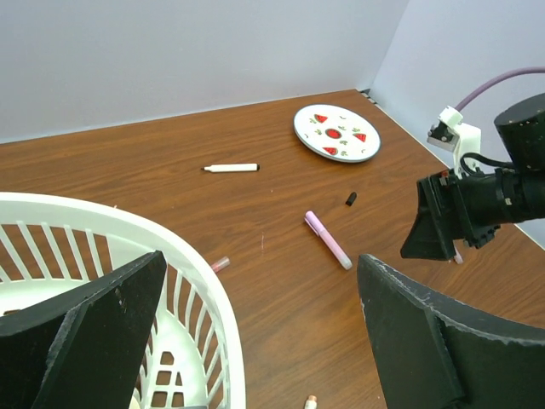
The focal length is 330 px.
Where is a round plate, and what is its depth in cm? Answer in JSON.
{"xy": [332, 131], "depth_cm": 77.8}
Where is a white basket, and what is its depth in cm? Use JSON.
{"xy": [61, 225], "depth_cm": 33.9}
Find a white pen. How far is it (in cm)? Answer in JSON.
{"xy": [239, 166], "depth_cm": 63.7}
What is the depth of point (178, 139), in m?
0.661
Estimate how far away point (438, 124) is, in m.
0.393
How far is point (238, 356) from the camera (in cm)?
26.2
